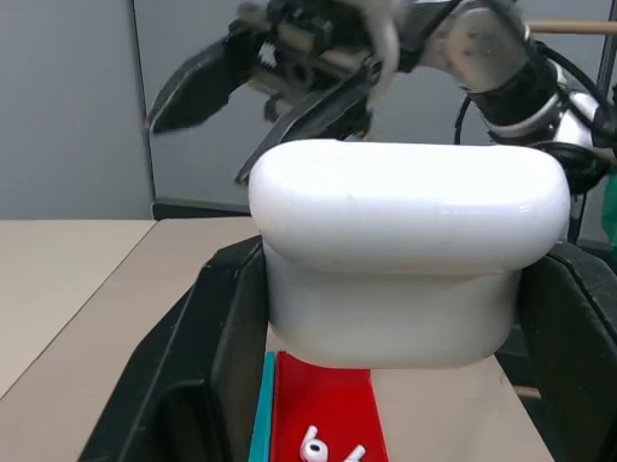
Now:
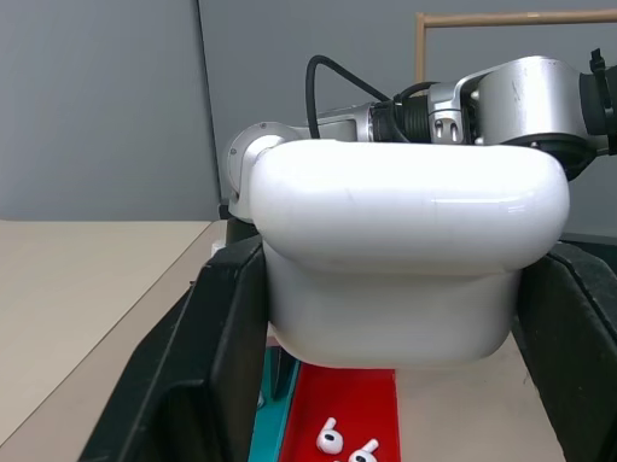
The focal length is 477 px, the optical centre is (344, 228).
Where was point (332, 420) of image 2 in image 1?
[313, 428]
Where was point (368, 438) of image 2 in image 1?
[354, 445]
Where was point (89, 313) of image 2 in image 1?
[23, 321]
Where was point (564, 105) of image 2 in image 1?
moved
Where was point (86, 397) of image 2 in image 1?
[27, 418]
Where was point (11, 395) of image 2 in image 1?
out of view
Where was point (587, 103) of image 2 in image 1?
moved
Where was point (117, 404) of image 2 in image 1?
on the gripper
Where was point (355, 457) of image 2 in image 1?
out of view
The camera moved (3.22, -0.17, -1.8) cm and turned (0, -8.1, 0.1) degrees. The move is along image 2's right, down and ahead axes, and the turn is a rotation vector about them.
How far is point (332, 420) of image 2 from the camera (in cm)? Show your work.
Same point in image 1: (313, 428)
Lens distortion: small
Corrected for the turn = (313, 428) rotated by (0, 8.1, -0.1) degrees = (381, 428)
Shift in x = 381 - 332 = 49 px
Pixels from centre = 381 - 344 = 37 px
Depth = (focal length * move right - pixels from centre * move ahead) / shift = (477 * 3.22 - 37 * (-1.8)) / 49 = (1535.94 - (-66.6)) / 49 = 1602.54 / 49 = 32.7 cm
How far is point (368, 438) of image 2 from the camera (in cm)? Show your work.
Same point in image 1: (354, 445)
Lens distortion: small
Corrected for the turn = (354, 445) rotated by (0, 8.1, -0.1) degrees = (423, 448)
Shift in x = 423 - 368 = 55 px
Pixels from centre = 423 - 344 = 79 px
Depth = (focal length * move right - pixels from centre * move ahead) / shift = (477 * 3.22 - 79 * (-1.8)) / 55 = (1535.94 - (-142.2)) / 55 = 1678.14 / 55 = 30.5 cm
